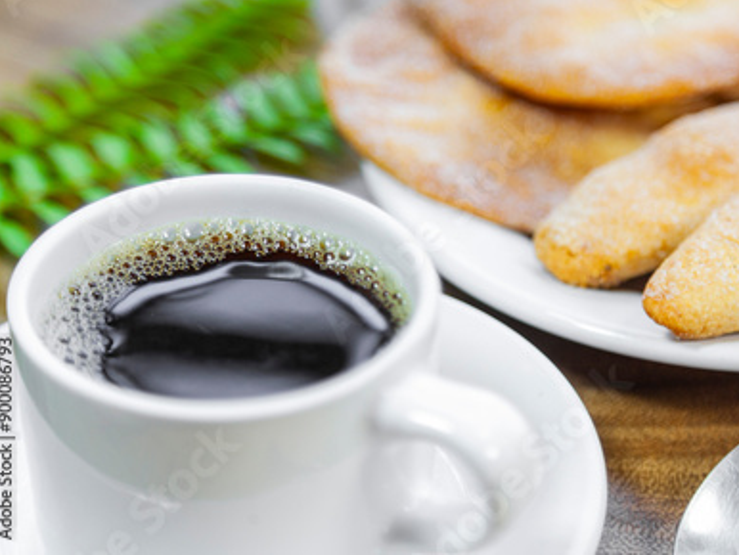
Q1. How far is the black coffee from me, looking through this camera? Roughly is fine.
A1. 288 millimeters.

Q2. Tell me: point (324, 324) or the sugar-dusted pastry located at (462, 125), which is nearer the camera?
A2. Point (324, 324).

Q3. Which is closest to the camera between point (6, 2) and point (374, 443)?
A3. Point (374, 443).

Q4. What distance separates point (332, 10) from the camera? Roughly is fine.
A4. 565 millimeters.

